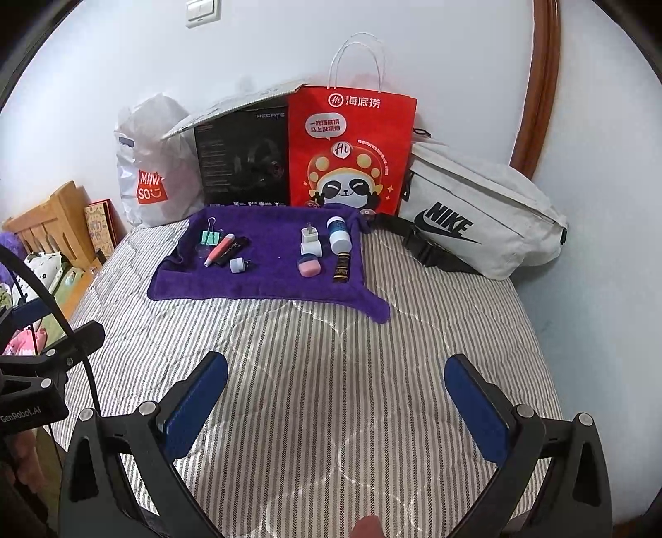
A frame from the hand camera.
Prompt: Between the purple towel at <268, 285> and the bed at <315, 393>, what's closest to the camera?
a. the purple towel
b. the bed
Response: b. the bed

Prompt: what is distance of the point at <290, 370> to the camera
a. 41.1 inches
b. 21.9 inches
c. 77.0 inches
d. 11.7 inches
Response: d. 11.7 inches

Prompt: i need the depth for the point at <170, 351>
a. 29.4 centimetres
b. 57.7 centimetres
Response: a. 29.4 centimetres

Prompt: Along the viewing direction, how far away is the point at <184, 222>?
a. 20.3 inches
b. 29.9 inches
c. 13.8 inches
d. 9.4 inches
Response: a. 20.3 inches

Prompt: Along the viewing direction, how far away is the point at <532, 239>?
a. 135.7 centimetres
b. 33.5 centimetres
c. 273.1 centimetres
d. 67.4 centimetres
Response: b. 33.5 centimetres

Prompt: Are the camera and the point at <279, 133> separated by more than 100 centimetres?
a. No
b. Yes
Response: a. No

